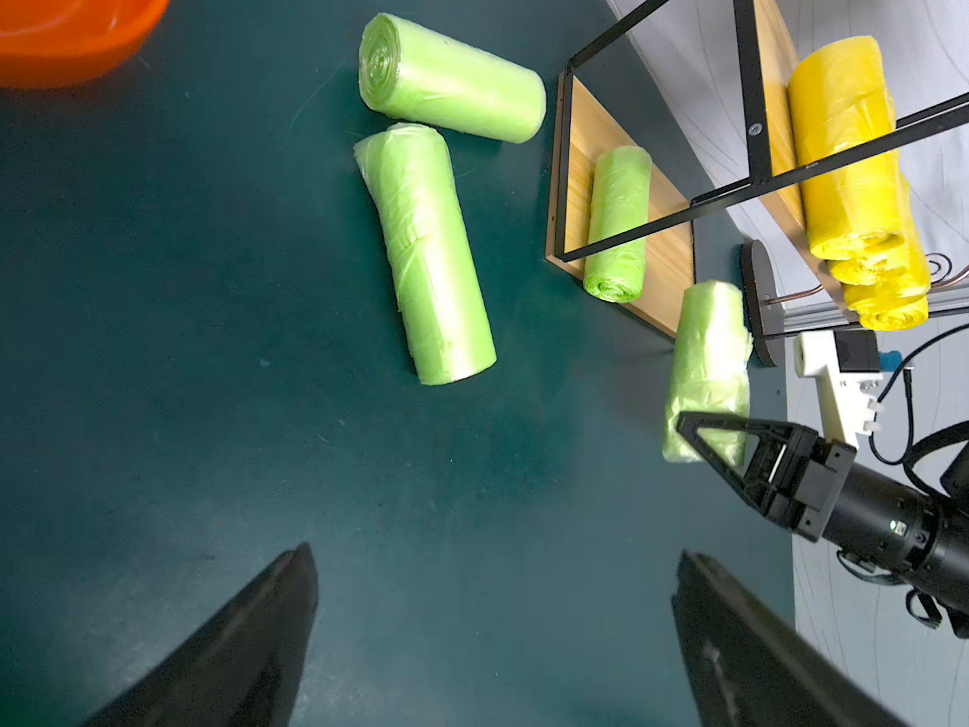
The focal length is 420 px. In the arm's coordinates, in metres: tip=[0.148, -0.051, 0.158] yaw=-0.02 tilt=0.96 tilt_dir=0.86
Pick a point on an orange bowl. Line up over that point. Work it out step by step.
Orange bowl: at (77, 10)
Going straight down, the gripper lands at: (289, 503)
Offset right in the picture ≈ -0.103 m
Offset up in the picture ≈ 0.185 m
Picture right, in the arm's axes = (cos(yaw), sin(yaw)) = (cos(-0.02), sin(-0.02)) = (1.000, -0.020)
Picture up, in the arm's axes = (-sin(yaw), cos(yaw)) = (0.020, 1.000)
Move = offset right × picture right + offset up × picture up = -0.103 × (1.000, -0.020) + 0.185 × (0.020, 1.000) = (-0.099, 0.187) m
Target = tip + move = (0.148, -0.051) + (-0.099, 0.187) = (0.049, 0.136) m
Distance to move = √((-0.099)² + 0.187²) = 0.212 m
Already lined up (within 0.02 m)? 0.212 ≥ 0.02, so no
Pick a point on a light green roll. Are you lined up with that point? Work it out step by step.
Light green roll: at (614, 273)
Going straight down, the gripper lands at: (289, 503)
Offset right in the picture ≈ 0.230 m
Offset up in the picture ≈ 0.158 m
Picture right, in the arm's axes = (cos(yaw), sin(yaw)) = (cos(-0.02), sin(-0.02)) = (1.000, -0.020)
Picture up, in the arm's axes = (-sin(yaw), cos(yaw)) = (0.020, 1.000)
Move = offset right × picture right + offset up × picture up = 0.230 × (1.000, -0.020) + 0.158 × (0.020, 1.000) = (0.233, 0.153) m
Target = tip + move = (0.148, -0.051) + (0.233, 0.153) = (0.381, 0.102) m
Distance to move = √(0.233² + 0.153²) = 0.279 m
Lined up (within 0.02 m)? 0.279 ≥ 0.02, so no
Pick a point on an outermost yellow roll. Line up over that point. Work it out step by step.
Outermost yellow roll: at (843, 107)
Going straight down, the gripper lands at: (289, 503)
Offset right in the picture ≈ 0.256 m
Offset up in the picture ≈ 0.224 m
Picture right, in the arm's axes = (cos(yaw), sin(yaw)) = (cos(-0.02), sin(-0.02)) = (1.000, -0.020)
Picture up, in the arm's axes = (-sin(yaw), cos(yaw)) = (0.020, 1.000)
Move = offset right × picture right + offset up × picture up = 0.256 × (1.000, -0.020) + 0.224 × (0.020, 1.000) = (0.260, 0.219) m
Target = tip + move = (0.148, -0.051) + (0.260, 0.219) = (0.408, 0.168) m
Distance to move = √(0.260² + 0.219²) = 0.340 m
Already lined up (within 0.02 m)? 0.340 ≥ 0.02, so no
